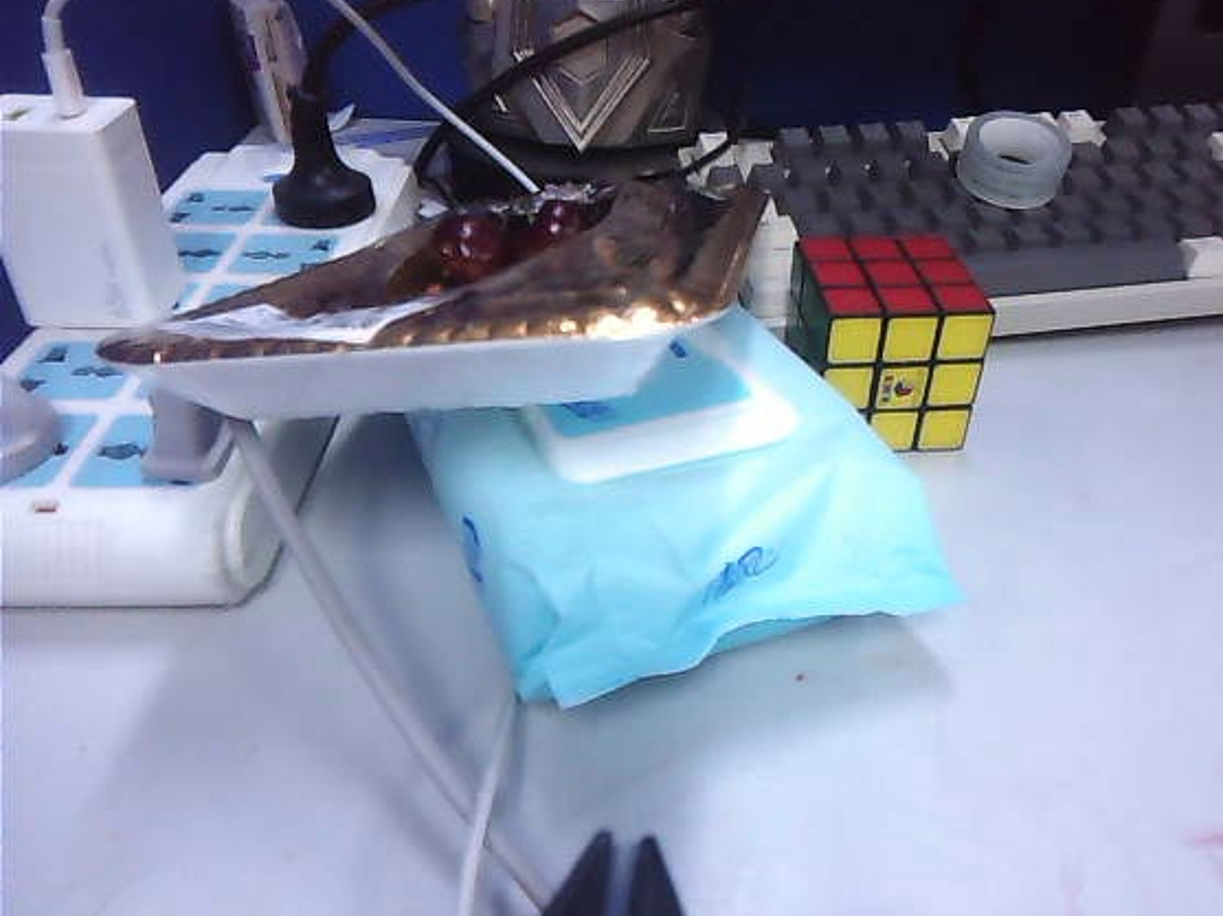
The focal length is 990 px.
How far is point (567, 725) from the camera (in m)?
0.253
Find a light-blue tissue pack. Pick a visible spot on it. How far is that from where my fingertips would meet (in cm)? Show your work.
Where the fingertips would meet: pixel (623, 843), depth ≈ 9.5 cm
Light-blue tissue pack: pixel (618, 583), depth ≈ 24.0 cm
Ahead = object depth - fingertip depth = 24.0 - 9.5 = 14.5 cm
Right of the fingertips ≈ -1.6 cm
Down from the fingertips ≈ -0.4 cm
Distance = √(ahead² + right² + down²) = √(14.5² + (-1.6)² + (-0.4)²) = 14.6 cm
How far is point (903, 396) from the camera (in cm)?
33.6
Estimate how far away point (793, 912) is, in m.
0.217
